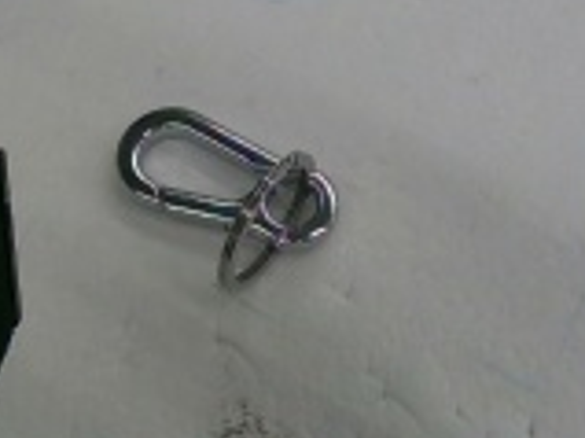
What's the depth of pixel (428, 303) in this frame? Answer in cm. 16.4 cm.
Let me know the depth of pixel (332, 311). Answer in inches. Pixel (332, 311) sits about 6.4 in away.
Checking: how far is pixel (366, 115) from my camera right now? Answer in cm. 17.7 cm or so.
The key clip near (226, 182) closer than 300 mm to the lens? yes
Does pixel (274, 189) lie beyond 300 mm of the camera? no
